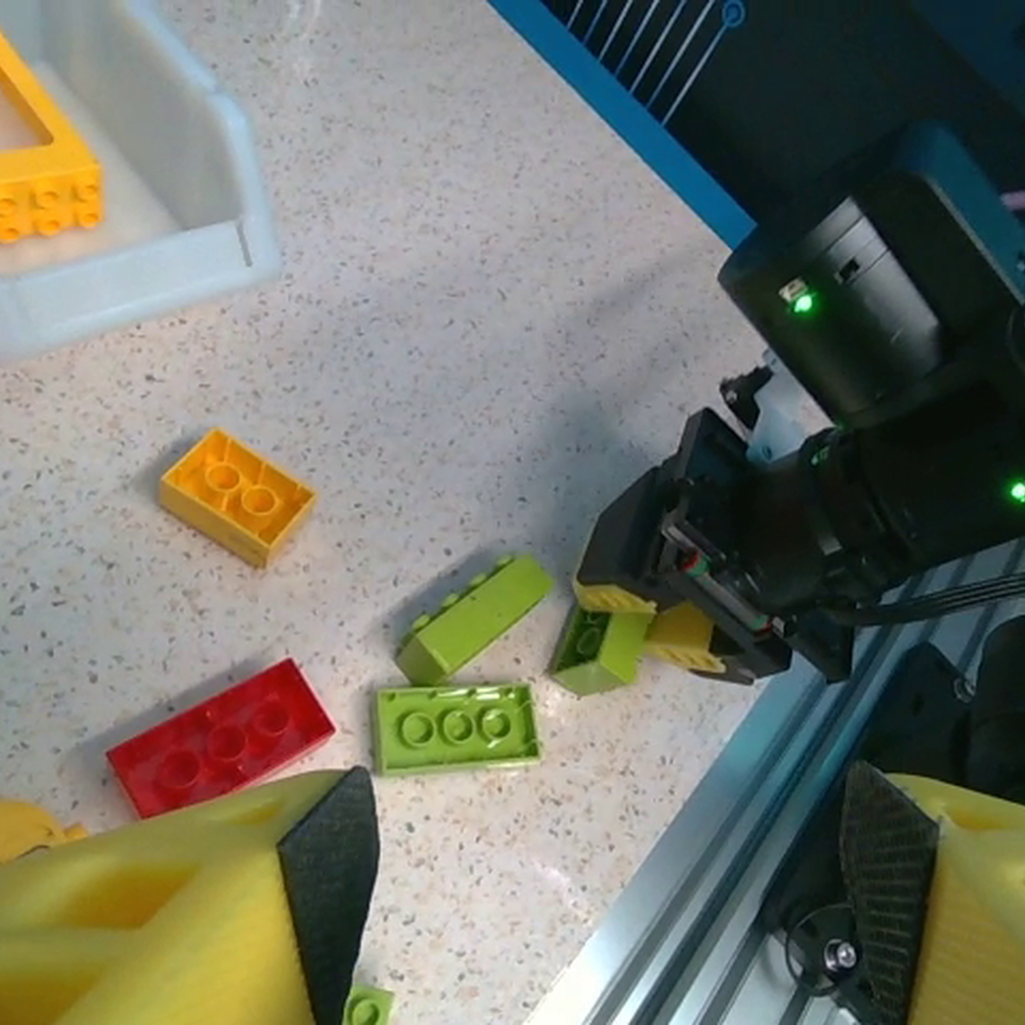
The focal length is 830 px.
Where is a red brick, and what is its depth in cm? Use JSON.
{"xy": [221, 739], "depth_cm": 27.5}
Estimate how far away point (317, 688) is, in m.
0.317
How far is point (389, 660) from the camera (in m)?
0.336
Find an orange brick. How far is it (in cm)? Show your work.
Position in the image: (238, 496)
Endpoints: (178, 460), (290, 534)
Size in pixels = √((290 − 178)² + (534 − 460)²) = 134 px
Real size ≈ 5.0 cm
Distance from the camera = focal length × real size ÷ size in pixels = 830 × 5.0 ÷ 134 = 31.0 cm
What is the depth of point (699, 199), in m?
0.616
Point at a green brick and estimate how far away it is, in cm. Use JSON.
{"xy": [601, 645], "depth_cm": 34.7}
